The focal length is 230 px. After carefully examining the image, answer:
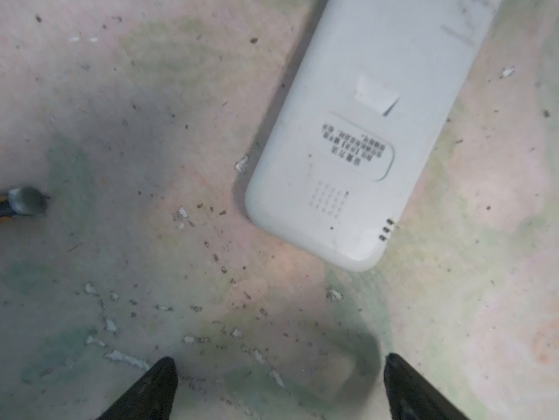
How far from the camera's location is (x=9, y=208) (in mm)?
84

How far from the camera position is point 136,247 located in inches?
3.68

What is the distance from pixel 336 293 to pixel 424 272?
3.8 cm

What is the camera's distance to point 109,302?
93 millimetres

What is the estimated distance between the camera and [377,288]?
9.8 centimetres

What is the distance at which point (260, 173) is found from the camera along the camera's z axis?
81mm

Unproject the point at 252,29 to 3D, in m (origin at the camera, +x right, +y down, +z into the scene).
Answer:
(-0.011, -0.065, 0.097)

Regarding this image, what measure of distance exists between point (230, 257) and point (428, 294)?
0.281ft

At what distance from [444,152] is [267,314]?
0.10 meters

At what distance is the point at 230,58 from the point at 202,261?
7.6 cm

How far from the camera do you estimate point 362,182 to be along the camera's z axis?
8.4cm

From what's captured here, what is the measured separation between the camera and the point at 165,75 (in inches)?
3.76

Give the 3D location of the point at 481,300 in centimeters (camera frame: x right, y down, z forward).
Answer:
(8.7, 3.7, 9.9)

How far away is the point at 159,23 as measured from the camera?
96mm

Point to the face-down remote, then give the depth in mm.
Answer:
[350,145], 84 mm
